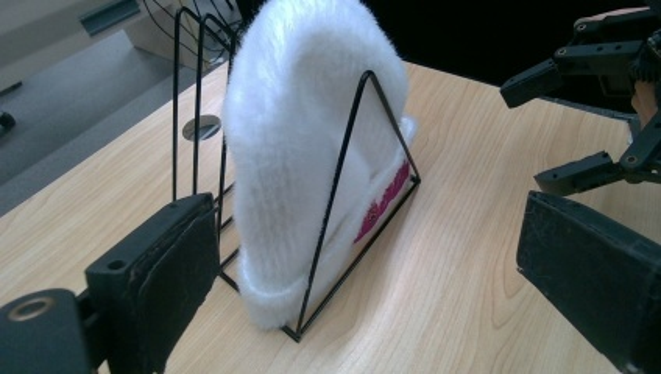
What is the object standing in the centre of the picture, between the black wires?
A fluffy white knitted hat
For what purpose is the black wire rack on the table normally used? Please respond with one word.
Organizing
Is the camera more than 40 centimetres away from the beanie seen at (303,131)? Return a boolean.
false
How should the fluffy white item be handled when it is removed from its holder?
Grip the soft fabric gently and lift it clear of the wire frame so that it does not snag.
